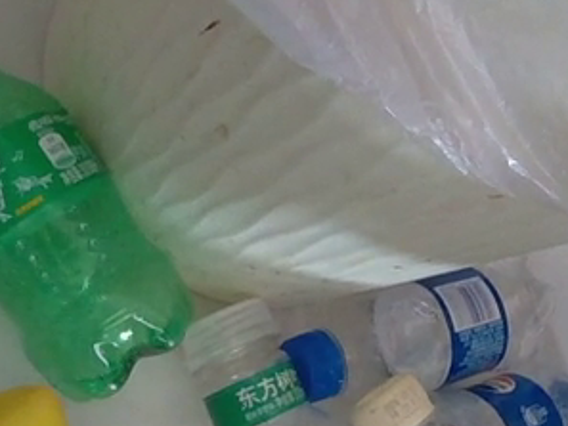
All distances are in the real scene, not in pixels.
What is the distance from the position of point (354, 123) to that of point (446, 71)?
44 mm

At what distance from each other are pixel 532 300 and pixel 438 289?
6.6 centimetres

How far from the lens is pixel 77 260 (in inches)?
10.72

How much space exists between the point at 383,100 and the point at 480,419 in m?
0.238

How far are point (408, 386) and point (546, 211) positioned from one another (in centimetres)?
13.2

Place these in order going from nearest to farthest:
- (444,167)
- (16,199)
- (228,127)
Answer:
1. (444,167)
2. (228,127)
3. (16,199)

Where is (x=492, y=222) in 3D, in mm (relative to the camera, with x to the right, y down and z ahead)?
(60, 3, 213)

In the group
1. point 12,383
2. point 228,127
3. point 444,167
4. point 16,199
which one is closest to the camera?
point 444,167

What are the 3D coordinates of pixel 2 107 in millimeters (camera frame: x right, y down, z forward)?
(-99, -38, 271)

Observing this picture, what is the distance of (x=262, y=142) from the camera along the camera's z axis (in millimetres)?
225

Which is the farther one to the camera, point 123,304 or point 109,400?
point 109,400

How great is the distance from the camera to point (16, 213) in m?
0.264

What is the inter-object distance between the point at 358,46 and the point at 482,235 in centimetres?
9.5

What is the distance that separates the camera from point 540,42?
140 millimetres

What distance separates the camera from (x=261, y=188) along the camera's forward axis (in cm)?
24.5

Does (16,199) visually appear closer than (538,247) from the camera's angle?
No

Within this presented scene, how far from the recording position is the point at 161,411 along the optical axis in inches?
12.96

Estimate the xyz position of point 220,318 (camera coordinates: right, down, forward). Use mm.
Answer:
(-26, 43, 319)

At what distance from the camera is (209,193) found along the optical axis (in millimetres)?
265

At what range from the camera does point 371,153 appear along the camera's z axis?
0.660ft

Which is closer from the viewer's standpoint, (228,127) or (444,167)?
(444,167)

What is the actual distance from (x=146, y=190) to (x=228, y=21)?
105 mm

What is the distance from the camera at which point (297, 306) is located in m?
0.352
